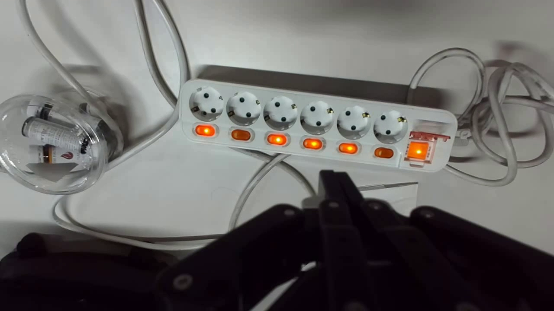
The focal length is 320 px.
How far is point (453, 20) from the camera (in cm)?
36.0
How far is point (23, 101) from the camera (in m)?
0.354
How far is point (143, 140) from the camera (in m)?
0.389
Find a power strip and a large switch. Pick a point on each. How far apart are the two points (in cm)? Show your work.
Power strip: at (295, 137), depth ≈ 36.9 cm
Large switch: at (419, 150), depth ≈ 37.1 cm
Offset across the image ≈ 14.5 cm
Depth offset = 37.1 - 36.9 = 0.2 cm
Straight-line distance = √(offset across the image² + depth offset²) = √(14.5² + 0.2²) = 14.5 cm
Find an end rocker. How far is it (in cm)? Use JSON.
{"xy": [204, 130], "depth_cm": 37.0}
